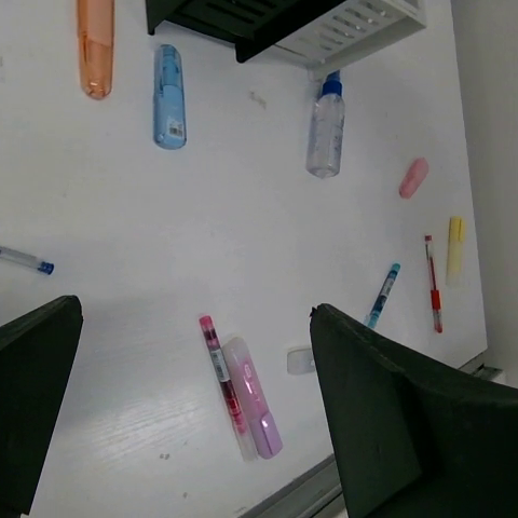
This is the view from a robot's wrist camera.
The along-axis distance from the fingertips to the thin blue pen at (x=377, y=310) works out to 21.2 cm.
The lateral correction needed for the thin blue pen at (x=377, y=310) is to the right.
